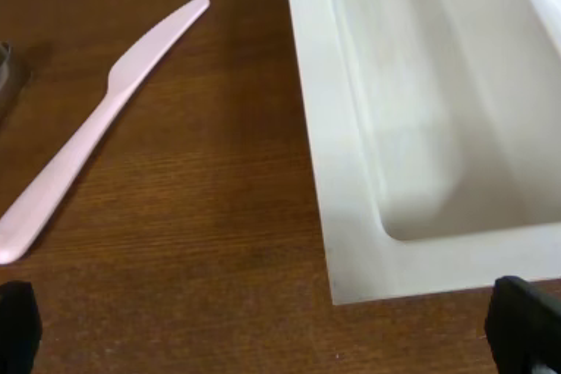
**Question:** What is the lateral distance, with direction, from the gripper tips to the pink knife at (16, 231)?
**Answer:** About 4.5 inches to the left, I think.

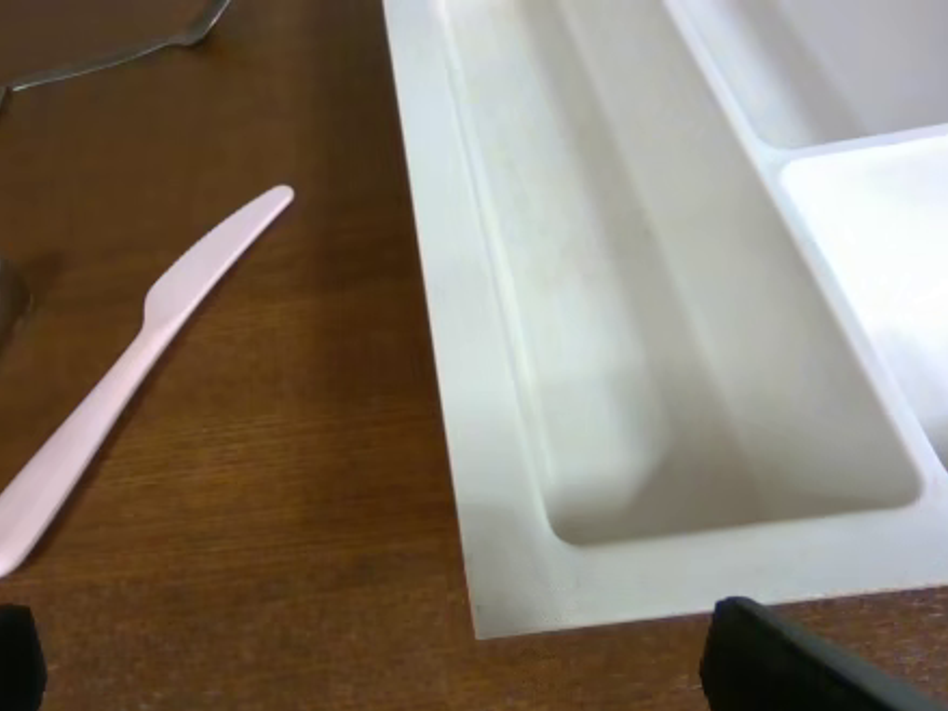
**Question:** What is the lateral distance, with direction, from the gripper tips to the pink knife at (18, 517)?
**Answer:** About 4.4 inches to the left, I think.

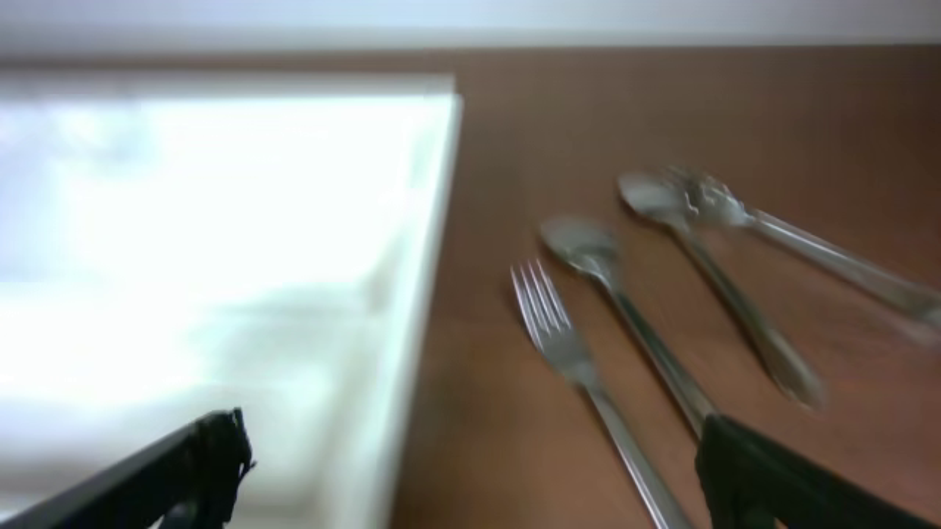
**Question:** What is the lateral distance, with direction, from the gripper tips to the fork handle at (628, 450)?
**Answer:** About 3.1 inches to the right, I think.

